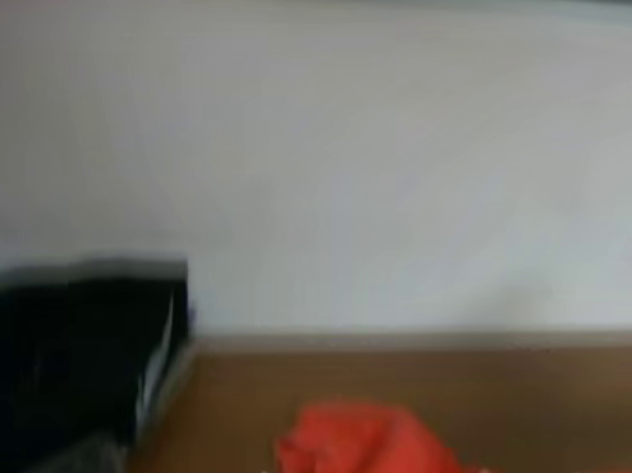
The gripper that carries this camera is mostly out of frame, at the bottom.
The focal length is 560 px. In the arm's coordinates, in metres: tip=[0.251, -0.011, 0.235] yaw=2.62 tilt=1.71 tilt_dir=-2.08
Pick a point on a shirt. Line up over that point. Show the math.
Shirt: at (347, 458)
Spot straight below the gripper: below the picture
Error right in the picture ~ -0.025 m
Error up in the picture ~ 0.302 m
Picture right, in the arm's axes = (cos(yaw), sin(yaw)) = (cos(2.62), sin(2.62)) = (-0.867, 0.498)
Picture up, in the arm's axes = (-sin(yaw), cos(yaw)) = (-0.498, -0.867)
Move = error right * picture right + error up * picture up = -0.025 * (-0.867, 0.498) + 0.302 * (-0.498, -0.867) = (-0.129, -0.274) m
Goal = tip + move = (0.251, -0.011) + (-0.129, -0.274) = (0.122, -0.285) m
Distance to move = sqrt((-0.129)**2 + (-0.274)**2) = 0.303 m
Lined up already (within 0.02 m)? 0.303 >= 0.02, so no
